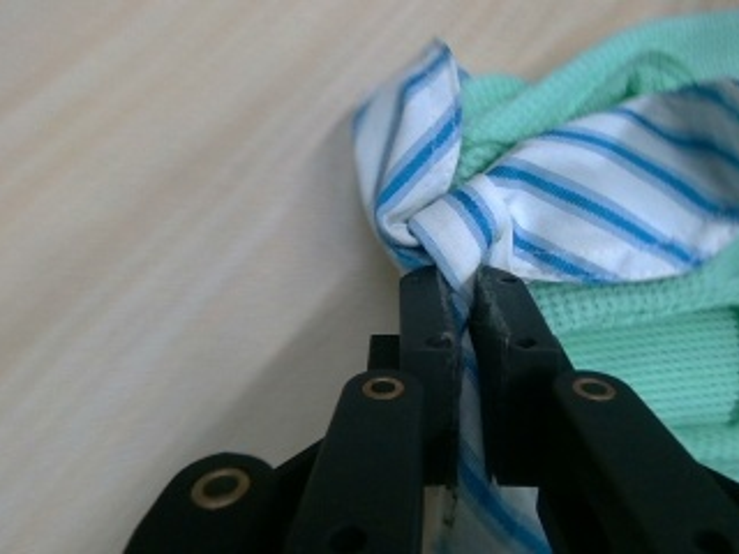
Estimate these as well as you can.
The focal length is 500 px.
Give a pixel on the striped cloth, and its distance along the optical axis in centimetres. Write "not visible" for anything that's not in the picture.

(603, 197), 12 cm

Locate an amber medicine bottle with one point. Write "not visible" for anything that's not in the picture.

not visible

